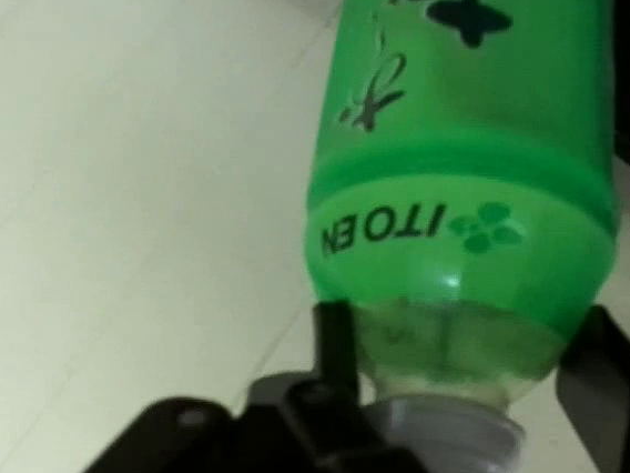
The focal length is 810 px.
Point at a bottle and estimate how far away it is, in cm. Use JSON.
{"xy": [460, 203], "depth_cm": 15.0}
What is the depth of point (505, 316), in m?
0.15
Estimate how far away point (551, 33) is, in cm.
16.6
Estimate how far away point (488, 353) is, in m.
0.15
